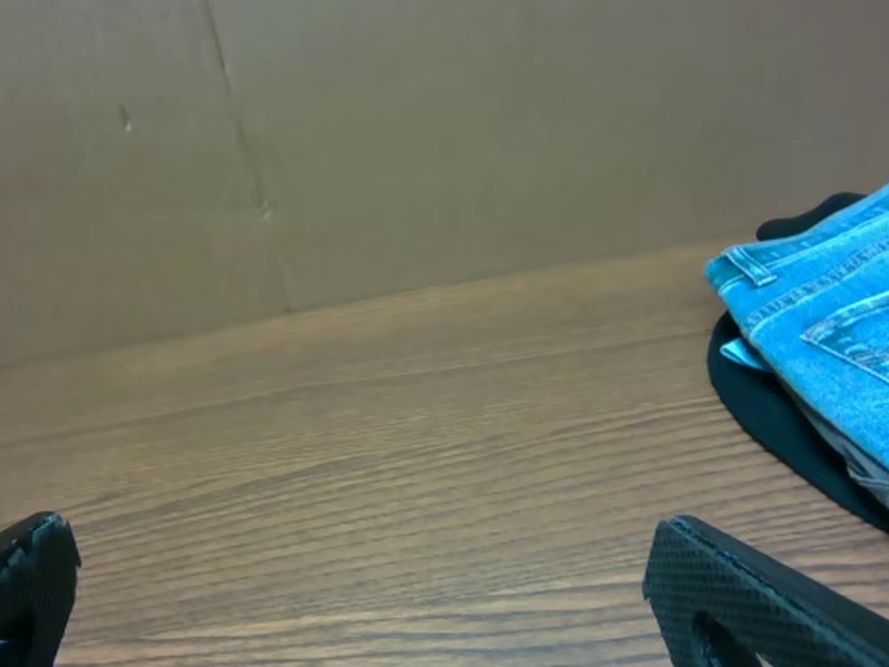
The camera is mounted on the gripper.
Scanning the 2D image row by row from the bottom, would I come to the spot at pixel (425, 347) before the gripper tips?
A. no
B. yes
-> A
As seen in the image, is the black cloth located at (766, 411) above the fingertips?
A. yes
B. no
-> A
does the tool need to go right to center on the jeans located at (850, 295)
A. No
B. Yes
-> B
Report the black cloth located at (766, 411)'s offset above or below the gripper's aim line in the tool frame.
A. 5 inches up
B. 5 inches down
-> B
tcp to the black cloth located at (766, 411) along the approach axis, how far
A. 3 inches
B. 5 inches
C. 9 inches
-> C
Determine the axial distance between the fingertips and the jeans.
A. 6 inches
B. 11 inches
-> B
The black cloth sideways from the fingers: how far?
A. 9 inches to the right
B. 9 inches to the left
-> A
